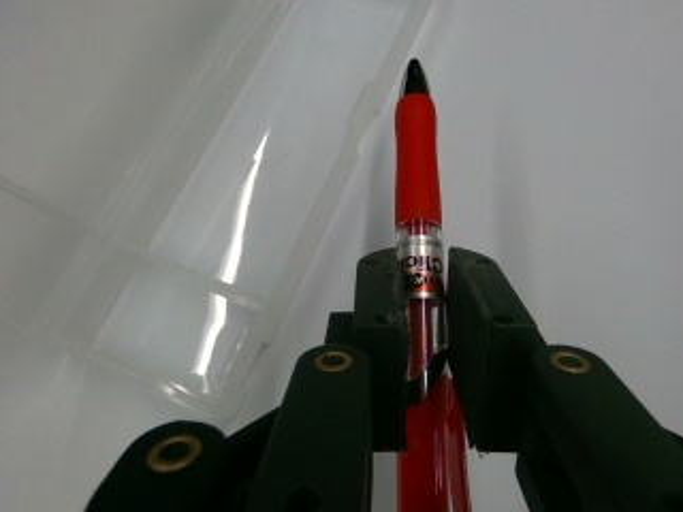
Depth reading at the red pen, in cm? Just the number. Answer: 10.3
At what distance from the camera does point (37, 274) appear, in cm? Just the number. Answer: 20.1
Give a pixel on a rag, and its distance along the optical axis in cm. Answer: Not in frame.
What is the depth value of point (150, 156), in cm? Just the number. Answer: 22.1
